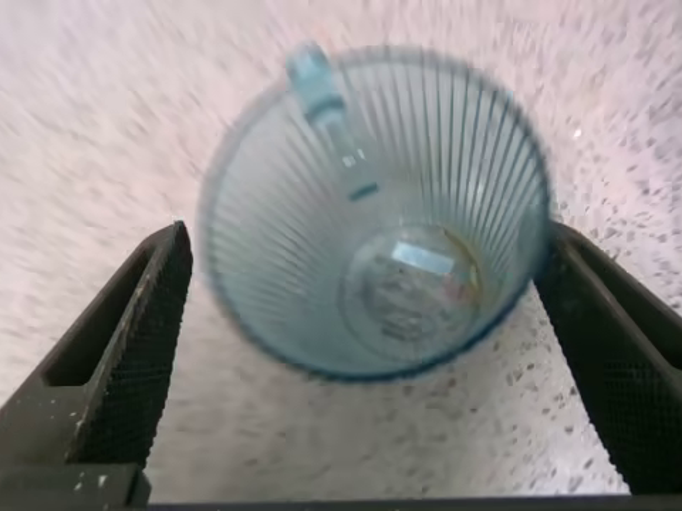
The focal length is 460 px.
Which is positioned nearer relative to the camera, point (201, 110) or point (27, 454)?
point (27, 454)

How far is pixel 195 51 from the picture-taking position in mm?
292

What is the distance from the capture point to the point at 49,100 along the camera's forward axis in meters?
0.313

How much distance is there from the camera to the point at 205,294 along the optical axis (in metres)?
0.238

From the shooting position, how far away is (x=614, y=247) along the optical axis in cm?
19.9

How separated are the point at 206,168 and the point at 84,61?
147 millimetres

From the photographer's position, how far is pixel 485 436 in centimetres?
18.8

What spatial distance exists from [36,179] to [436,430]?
288mm

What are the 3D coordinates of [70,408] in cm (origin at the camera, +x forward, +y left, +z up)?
(6.9, 4.2, -2.4)

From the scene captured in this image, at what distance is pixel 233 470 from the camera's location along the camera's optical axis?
207 mm

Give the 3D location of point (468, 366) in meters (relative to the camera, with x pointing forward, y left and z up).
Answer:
(0.198, -0.054, -0.048)

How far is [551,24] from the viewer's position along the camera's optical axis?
23.7cm

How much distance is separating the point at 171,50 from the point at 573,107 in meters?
0.245

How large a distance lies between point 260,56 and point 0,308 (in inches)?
8.68

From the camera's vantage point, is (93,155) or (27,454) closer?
(27,454)

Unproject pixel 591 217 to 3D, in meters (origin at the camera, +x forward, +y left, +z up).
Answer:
(0.205, -0.110, 0.017)

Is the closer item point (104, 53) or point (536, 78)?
point (536, 78)

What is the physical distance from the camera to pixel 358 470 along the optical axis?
7.70 inches

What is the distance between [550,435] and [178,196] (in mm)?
219

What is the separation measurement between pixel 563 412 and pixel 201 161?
0.221m

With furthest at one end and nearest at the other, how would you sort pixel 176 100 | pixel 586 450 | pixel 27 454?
pixel 176 100 > pixel 586 450 > pixel 27 454

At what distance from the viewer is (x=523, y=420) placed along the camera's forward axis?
0.187 meters

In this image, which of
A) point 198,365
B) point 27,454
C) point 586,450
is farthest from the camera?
point 198,365
